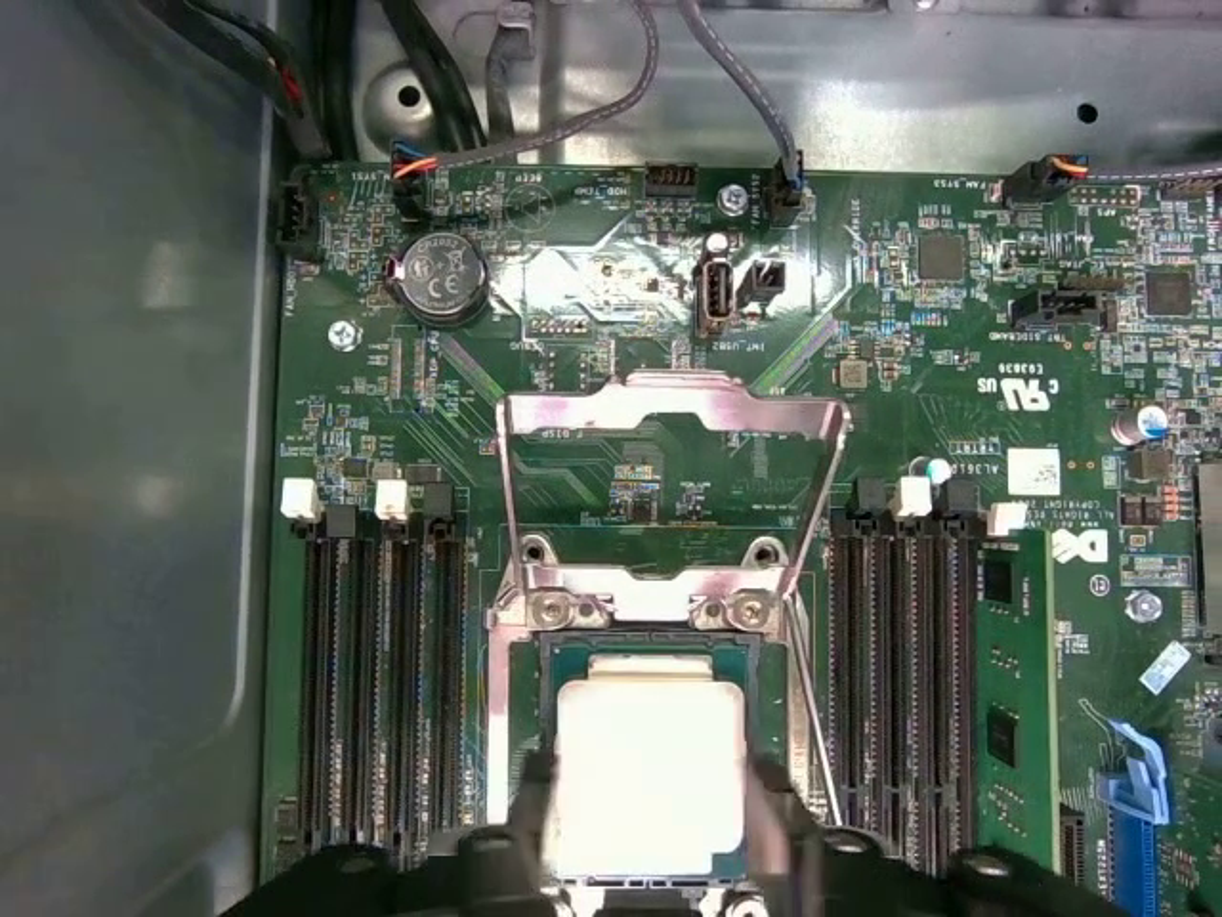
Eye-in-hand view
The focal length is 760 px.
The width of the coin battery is 2.3 centimetres.
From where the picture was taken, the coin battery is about 17.9 centimetres away.
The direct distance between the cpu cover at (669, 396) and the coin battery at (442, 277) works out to 7.9 centimetres.
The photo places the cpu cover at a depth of 12.7 centimetres.
